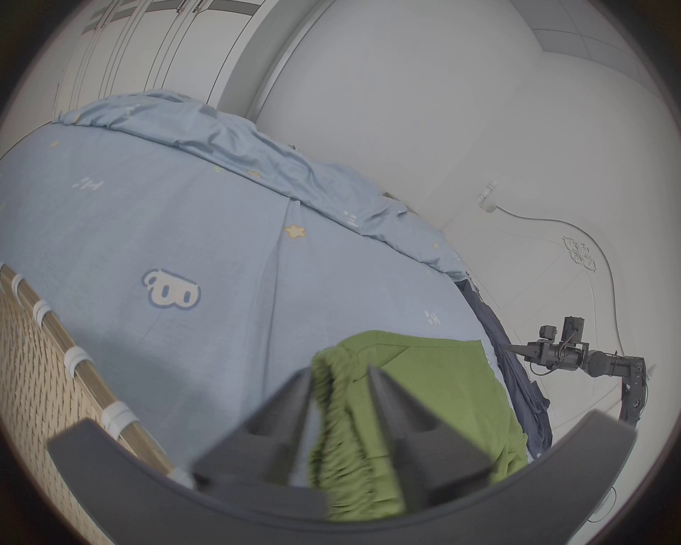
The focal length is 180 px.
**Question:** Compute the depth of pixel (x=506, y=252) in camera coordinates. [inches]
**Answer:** 31.2 inches

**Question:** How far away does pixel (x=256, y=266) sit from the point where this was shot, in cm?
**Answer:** 18.6 centimeters

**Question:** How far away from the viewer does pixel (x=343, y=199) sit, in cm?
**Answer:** 41.3 centimeters

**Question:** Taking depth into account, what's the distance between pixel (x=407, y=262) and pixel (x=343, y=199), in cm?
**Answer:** 23.5 centimeters

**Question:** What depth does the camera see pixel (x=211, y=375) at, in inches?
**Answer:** 3.9 inches

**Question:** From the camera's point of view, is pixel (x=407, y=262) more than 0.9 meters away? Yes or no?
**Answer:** No

